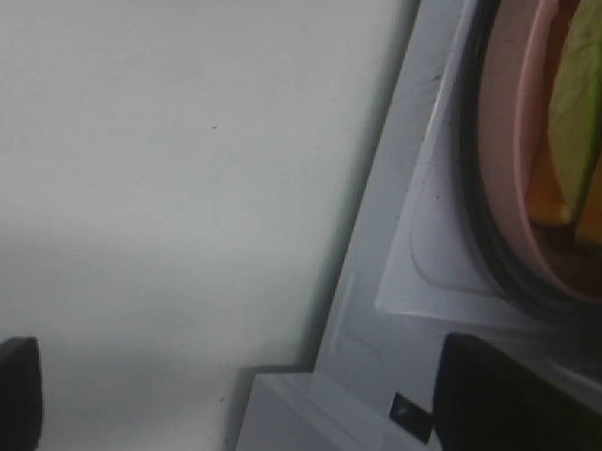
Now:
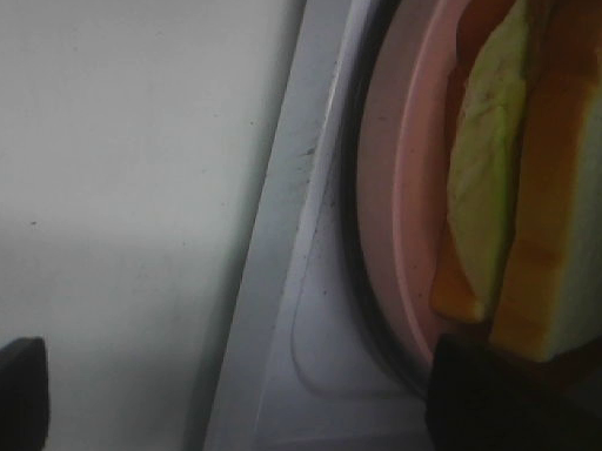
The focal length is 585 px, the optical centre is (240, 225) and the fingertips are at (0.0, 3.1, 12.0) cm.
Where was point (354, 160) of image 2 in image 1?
[476, 82]
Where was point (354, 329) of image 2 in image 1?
[458, 232]
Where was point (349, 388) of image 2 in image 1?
[452, 281]
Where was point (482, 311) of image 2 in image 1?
[569, 214]
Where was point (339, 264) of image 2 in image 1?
[451, 175]
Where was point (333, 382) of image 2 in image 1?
[439, 274]
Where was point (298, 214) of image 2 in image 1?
[423, 127]
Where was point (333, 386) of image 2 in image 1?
[439, 278]
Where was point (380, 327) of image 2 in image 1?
[481, 230]
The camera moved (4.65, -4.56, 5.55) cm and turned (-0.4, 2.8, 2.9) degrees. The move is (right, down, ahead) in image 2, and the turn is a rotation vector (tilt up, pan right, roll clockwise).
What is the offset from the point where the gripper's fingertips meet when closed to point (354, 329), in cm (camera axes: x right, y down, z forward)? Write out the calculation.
In image 1: (458, 232)
Lens distortion: small
Corrected for the turn = (458, 232) rotated by (0.4, -2.8, -2.9) degrees = (426, 218)
Disparity in y = 218 - 329 = -111 px
Pixels from centre = 218 - 225 = -7 px
Depth = (focal length * move down - pixels from centre * move ahead) / disparity = (585 * (-4.56) - (-7) * 5.55) / (-111) = (-2667.6 - (-38.85)) / (-111) = -2628.75 / (-111) = 23.7 cm
Right of the camera = (x - centre x) * depth / focal length = (354 - 240) * 23.7 / 585 = 4.6 cm
Down from the camera = (y - centre y) * depth / focal length = (329 - 225) * 23.7 / 585 = 4.2 cm
From the fingertips = (right, down, depth) - fingertips = (4.6, 4.2, 23.7) - (0.0, 3.1, 12.0) = (4.6, 1.1, 11.7) cm
Would the fingertips close on that exact spot? no
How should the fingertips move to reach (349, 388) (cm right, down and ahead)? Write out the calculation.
In image 1: (452, 281)
Lens distortion: small
Corrected for the turn = (452, 281) rotated by (0.4, -2.8, -2.9) degrees = (422, 266)
Disparity in y = 266 - 388 = -122 px
Pixels from centre = 266 - 225 = 41 px
Depth = (focal length * move down - pixels from centre * move ahead) / disparity = (585 * (-4.56) - 41 * 5.55) / (-122) = (-2667.6 - 227.55) / (-122) = -2895.15 / (-122) = 23.7 cm
Right of the camera = (x - centre x) * depth / focal length = (349 - 240) * 23.7 / 585 = 4.4 cm
Down from the camera = (y - centre y) * depth / focal length = (388 - 225) * 23.7 / 585 = 6.6 cm
From the fingertips = (right, down, depth) - fingertips = (4.4, 6.6, 23.7) - (0.0, 3.1, 12.0) = (4.4, 3.5, 11.7) cm
Would the fingertips close on that exact spot? no
